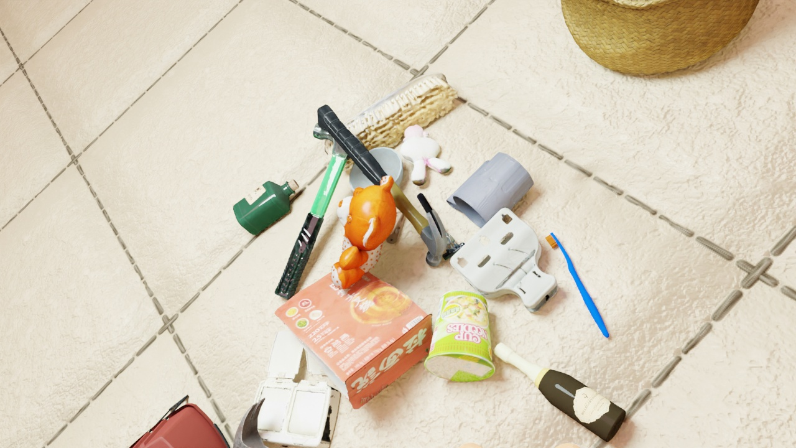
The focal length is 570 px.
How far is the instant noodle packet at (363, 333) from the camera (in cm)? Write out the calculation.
Opposite edges: (322, 277), (403, 374)
True span parallel to the image plane ≈ 19.5 cm
Apparent span = √((403 − 322)² + (374 − 277)²) = 126 px
Distance = focal length × true span ÷ apparent span = 570 × 19.5 ÷ 126 = 88.2 cm
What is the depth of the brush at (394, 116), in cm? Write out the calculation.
Opposite edges: (360, 141), (449, 84)
True span parallel to the image plane ≈ 19.9 cm
Apparent span = √((449 − 360)² + (141 − 84)²) = 106 px
Distance = focal length × true span ÷ apparent span = 570 × 19.9 ÷ 106 = 107.0 cm
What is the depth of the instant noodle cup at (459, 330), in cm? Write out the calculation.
Opposite edges: (459, 290), (459, 381)
True span parallel to the image plane ≈ 13.1 cm
Apparent span = 381 − 290 = 91 px
Distance = focal length × true span ÷ apparent span = 570 × 13.1 ÷ 91 = 82.1 cm
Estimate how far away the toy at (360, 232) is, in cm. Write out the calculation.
Opposite edges: (390, 176), (340, 289)
True span parallel to the image plane ≈ 19.4 cm
Apparent span = √((390 − 340)² + (289 − 176)²) = 124 px
Distance = focal length × true span ÷ apparent span = 570 × 19.4 ÷ 124 = 89.2 cm
